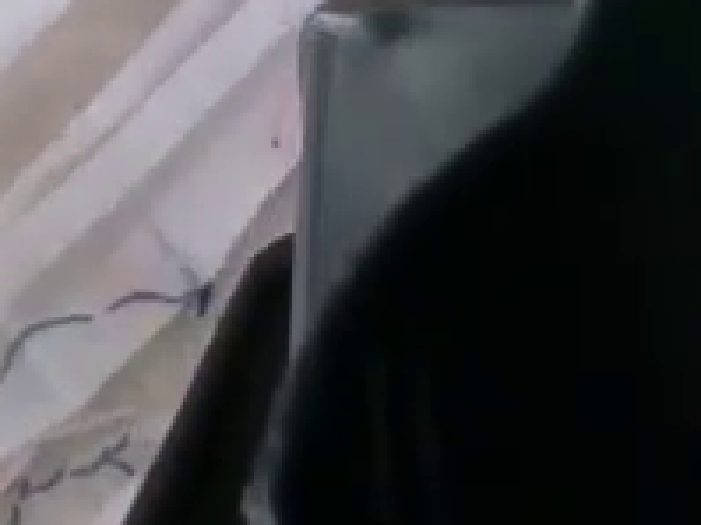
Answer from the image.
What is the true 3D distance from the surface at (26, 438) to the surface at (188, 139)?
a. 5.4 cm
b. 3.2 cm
a
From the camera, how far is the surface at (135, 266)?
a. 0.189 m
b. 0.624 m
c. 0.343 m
a
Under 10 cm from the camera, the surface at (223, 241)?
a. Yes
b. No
b
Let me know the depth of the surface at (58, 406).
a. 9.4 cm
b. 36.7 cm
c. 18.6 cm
c
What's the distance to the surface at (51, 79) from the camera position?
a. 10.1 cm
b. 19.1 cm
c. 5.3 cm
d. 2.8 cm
b
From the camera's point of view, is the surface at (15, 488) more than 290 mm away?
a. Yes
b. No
b
